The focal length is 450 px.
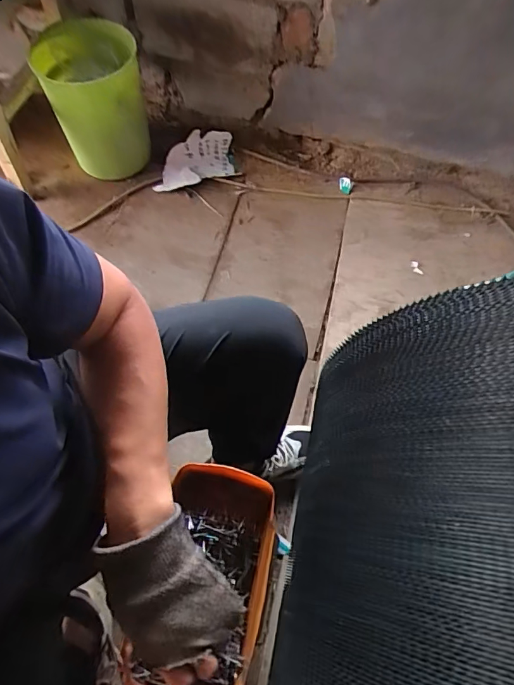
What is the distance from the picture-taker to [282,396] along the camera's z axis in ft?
2.076

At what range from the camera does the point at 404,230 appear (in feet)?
4.011

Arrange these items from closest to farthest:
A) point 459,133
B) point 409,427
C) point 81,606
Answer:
point 409,427 < point 81,606 < point 459,133

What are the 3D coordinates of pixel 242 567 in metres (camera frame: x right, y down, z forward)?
(-0.015, 0.241, 0.480)

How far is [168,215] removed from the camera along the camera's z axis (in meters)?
1.210

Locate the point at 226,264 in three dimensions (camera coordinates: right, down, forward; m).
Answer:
(-0.076, -0.195, 1.131)

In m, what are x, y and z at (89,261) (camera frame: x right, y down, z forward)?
(-0.148, -0.071, 0.398)

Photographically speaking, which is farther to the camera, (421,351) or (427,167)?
(427,167)

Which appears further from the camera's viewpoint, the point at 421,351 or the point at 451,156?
the point at 451,156

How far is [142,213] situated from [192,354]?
2.593 ft

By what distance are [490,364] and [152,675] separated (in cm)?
42.9

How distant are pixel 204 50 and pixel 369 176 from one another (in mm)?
558

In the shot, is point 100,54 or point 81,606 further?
point 100,54

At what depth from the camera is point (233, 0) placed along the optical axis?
1056 millimetres

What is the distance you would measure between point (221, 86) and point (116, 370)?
3.673 feet

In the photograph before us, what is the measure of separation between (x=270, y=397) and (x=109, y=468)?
28.1 centimetres

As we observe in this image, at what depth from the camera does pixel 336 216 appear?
122.6cm

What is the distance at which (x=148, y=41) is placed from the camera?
119.9 cm

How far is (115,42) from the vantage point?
104.2 cm

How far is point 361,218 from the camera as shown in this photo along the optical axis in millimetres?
1233

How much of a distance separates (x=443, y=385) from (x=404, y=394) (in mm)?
37

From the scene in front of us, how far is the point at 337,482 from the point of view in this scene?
1.378 feet

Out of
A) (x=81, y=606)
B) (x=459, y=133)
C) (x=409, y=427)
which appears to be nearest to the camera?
(x=409, y=427)
